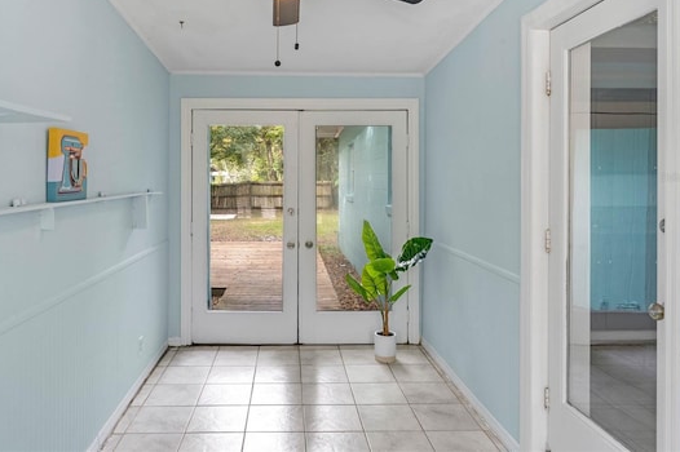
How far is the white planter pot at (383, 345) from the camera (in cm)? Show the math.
Endpoints: (381, 331), (381, 363)
Physical size: about 23.6 cm
Apparent size = 363 - 331 = 32 px
Focal length: about 490 px
Depth = focal length * physical size / apparent size = 490 * 23.6 / 32 = 361.4 cm
